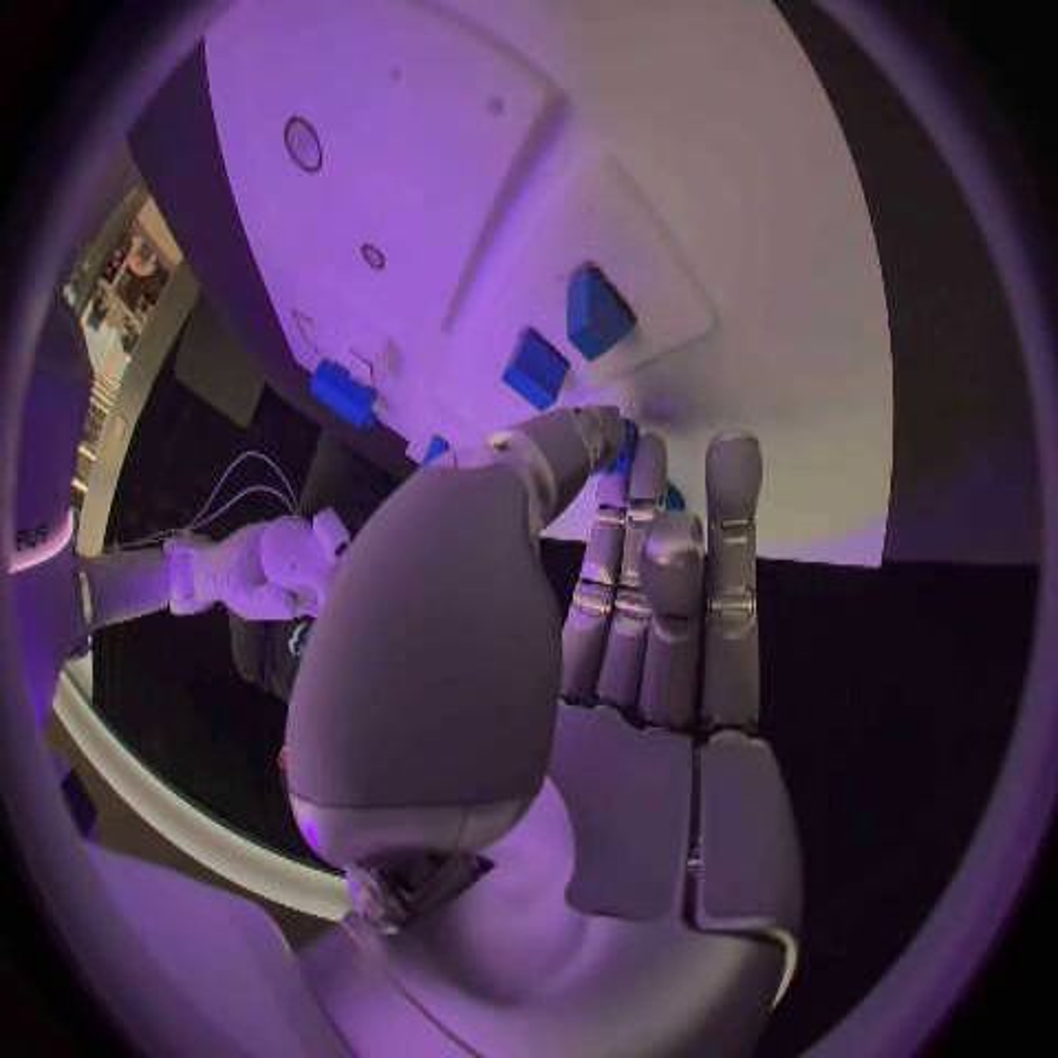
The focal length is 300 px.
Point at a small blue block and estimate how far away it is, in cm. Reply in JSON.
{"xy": [596, 318], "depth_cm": 7.4}
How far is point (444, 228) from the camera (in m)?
0.077
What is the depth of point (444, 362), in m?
0.156
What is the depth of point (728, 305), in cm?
6.7
